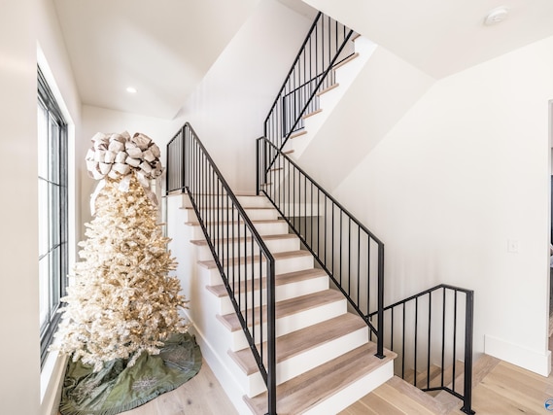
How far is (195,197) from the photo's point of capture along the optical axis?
10.0 ft

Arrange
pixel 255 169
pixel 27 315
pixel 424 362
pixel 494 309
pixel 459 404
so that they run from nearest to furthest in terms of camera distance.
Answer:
pixel 27 315 → pixel 459 404 → pixel 494 309 → pixel 424 362 → pixel 255 169

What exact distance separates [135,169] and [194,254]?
101 cm

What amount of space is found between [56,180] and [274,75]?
397cm

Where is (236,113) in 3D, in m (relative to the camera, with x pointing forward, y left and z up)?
(4.60, 0.70, 1.66)

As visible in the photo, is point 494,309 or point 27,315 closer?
point 27,315

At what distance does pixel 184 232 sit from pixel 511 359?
136 inches

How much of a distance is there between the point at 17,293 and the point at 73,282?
152 cm

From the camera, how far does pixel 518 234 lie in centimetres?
232

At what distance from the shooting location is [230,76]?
453 centimetres

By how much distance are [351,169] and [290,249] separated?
1.54 meters

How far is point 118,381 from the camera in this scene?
213cm

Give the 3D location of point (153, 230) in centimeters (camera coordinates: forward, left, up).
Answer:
(246, 116, -22)

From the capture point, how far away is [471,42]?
2151mm

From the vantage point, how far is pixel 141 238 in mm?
2331

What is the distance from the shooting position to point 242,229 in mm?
2961

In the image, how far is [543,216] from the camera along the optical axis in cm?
218

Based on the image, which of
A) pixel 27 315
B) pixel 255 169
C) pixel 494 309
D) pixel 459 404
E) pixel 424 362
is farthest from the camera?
pixel 255 169

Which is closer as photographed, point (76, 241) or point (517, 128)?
point (517, 128)

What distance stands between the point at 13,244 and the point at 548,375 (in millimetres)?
3715

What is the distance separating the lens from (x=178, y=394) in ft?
6.75

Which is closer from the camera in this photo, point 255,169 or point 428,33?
point 428,33

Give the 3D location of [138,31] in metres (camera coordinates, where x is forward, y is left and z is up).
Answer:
(2.11, 1.11, 1.42)
